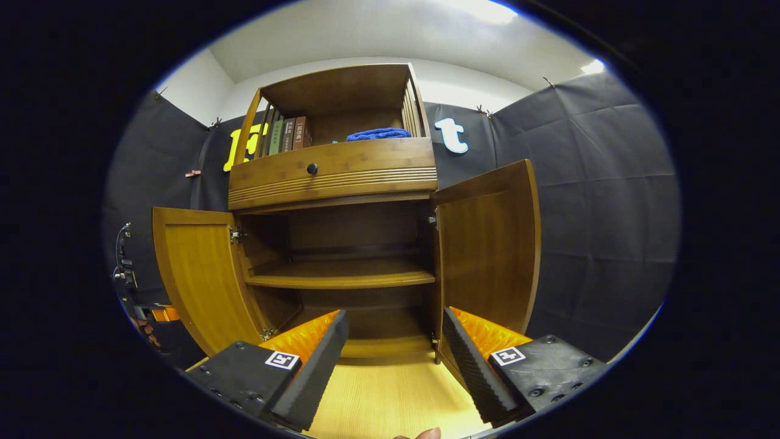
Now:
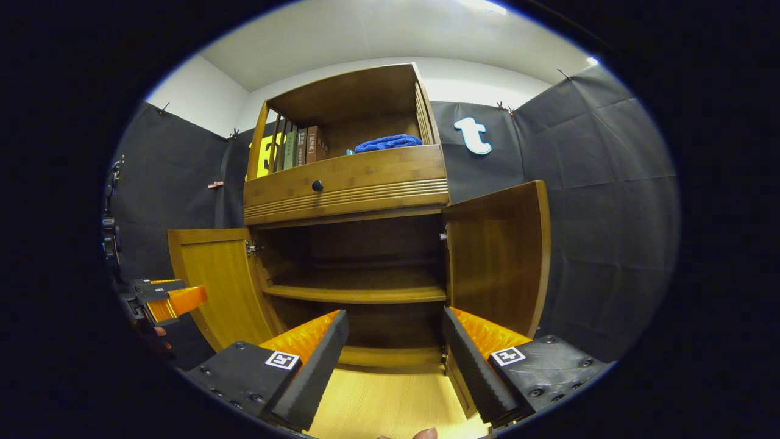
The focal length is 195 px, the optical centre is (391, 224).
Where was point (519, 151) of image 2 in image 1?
[493, 152]
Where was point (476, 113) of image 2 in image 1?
[456, 115]
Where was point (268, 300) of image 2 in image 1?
[250, 291]
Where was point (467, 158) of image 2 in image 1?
[445, 155]
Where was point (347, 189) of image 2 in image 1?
[341, 173]
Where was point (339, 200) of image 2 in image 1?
[333, 183]
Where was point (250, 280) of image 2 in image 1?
[233, 268]
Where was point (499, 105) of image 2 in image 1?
[479, 108]
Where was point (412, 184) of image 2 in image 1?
[404, 171]
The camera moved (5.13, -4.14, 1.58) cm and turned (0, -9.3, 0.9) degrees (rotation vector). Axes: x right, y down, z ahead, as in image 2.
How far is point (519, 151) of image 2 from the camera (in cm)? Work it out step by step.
Match in image 1: (493, 152)
Lens distortion: too large to triangulate
Estimated depth ≈ 97.1 cm
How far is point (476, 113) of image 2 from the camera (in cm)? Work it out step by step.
Match in image 1: (456, 115)
Lens distortion: too large to triangulate
Estimated depth ≈ 98.3 cm
